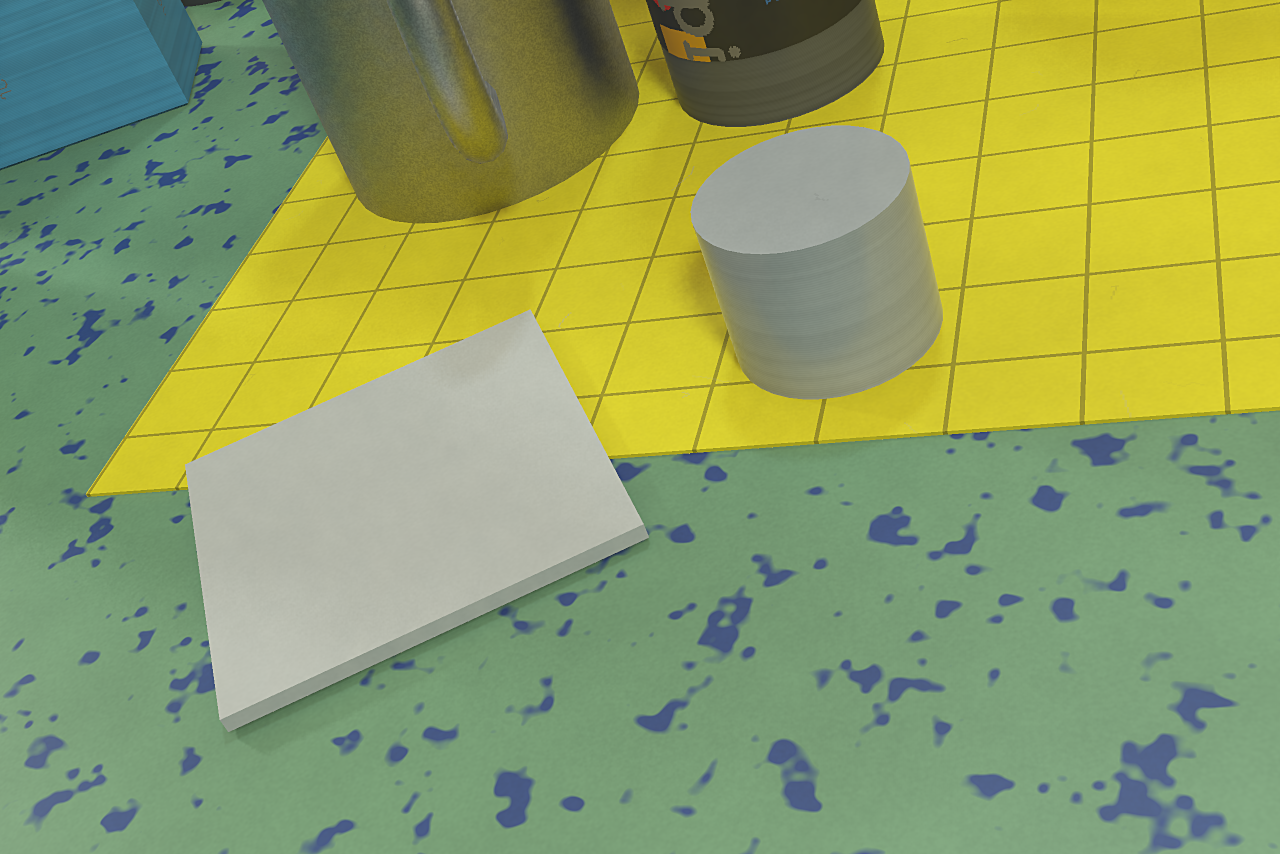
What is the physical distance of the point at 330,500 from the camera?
0.26m

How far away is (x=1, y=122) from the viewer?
41.3cm

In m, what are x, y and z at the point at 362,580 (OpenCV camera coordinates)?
(-0.042, 0.023, 0.241)

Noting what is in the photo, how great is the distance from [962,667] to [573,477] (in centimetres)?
7.2

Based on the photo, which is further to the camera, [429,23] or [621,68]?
[621,68]

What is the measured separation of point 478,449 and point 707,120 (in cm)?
10.1

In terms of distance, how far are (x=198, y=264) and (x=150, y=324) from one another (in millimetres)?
21

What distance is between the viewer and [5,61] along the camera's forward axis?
0.40 metres

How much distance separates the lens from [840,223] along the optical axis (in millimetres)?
230

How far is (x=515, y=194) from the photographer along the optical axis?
0.32m

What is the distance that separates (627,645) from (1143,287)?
3.83 inches

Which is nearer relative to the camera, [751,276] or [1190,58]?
[751,276]

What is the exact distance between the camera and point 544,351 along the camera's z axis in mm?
273

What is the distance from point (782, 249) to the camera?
0.23 m

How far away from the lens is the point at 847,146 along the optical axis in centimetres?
24.5

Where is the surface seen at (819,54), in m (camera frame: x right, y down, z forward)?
(0.035, -0.072, 0.308)

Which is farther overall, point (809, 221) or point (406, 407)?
point (406, 407)
